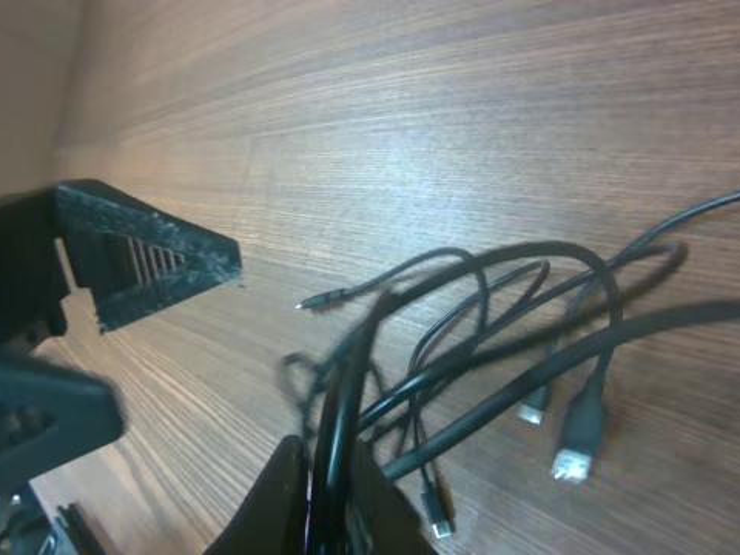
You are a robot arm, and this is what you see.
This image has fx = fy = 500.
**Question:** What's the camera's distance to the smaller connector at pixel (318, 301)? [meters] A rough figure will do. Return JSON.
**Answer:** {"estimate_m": 0.35}

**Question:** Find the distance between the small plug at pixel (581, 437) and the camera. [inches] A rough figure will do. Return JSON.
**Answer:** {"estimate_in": 9}

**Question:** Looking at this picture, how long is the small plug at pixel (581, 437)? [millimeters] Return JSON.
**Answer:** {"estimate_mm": 47}

